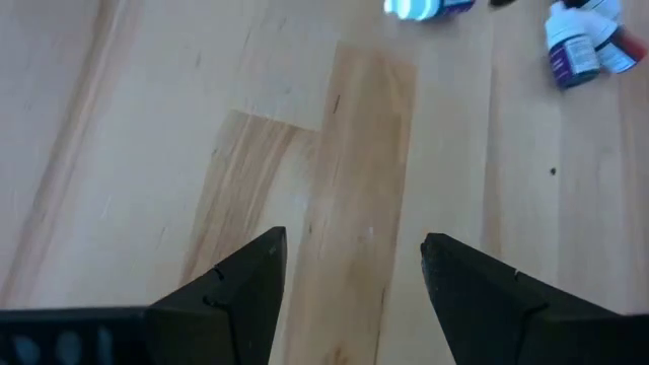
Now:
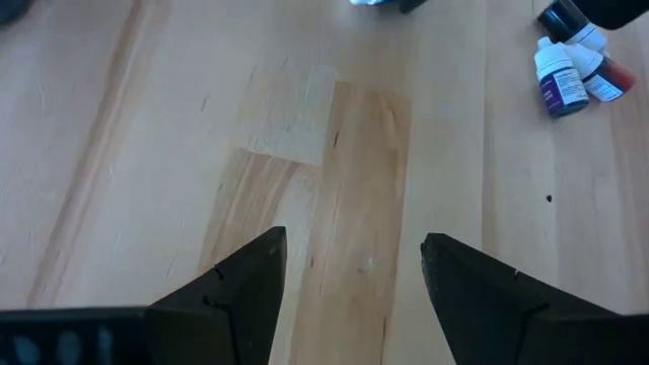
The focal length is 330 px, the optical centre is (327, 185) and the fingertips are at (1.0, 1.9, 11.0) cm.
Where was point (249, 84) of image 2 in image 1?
[247, 42]
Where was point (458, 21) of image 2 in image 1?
out of view
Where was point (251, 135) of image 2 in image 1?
[248, 96]
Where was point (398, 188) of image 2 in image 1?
[400, 154]
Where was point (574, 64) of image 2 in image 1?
[587, 31]
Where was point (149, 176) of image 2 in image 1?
[139, 139]
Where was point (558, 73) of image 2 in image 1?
[570, 40]
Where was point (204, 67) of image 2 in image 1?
[198, 22]
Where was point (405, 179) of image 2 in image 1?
[408, 146]
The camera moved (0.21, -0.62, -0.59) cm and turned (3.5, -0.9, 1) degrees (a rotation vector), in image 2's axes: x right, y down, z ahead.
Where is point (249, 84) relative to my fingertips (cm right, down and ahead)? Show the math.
In image 1: (247, 42)
Lens distortion: small
Without the rotation = (247, 42) rotated by (-3.5, 0.9, -1) degrees = (252, 67)
Shift in y = 67 - 84 = -17 px
Pixels from centre = 67 - 185 = -118 px
Depth = (focal length * move down - pixels from centre * move ahead) / shift = (330 * (-0.62) - (-118) * (-0.59)) / (-17) = (-204.6 - 69.62) / (-17) = -274.22 / (-17) = 16.1 cm
Right of the camera = (x - centre x) * depth / focal length = (249 - 327) * 16.1 / 330 = -3.8 cm
Down from the camera = (y - centre y) * depth / focal length = (84 - 185) * 16.1 / 330 = -4.9 cm
From the fingertips = (right, down, depth) - fingertips = (-3.8, -4.9, 16.1) - (1.0, 1.9, 11.0) = (-4.8, -6.8, 5.1) cm
Between the fingers? no
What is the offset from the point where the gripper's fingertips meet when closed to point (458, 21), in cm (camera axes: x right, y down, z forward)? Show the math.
In image 1: out of view, so can't triangulate
Depth: about 19.8 cm
Right of the camera: about 8.0 cm
Down from the camera: about -10.0 cm
From the fingertips = (right, down, depth) - fingertips = (8.0, -10.0, 19.8) - (1.0, 1.9, 11.0) = (7.0, -11.9, 8.8) cm
Between the fingers? no
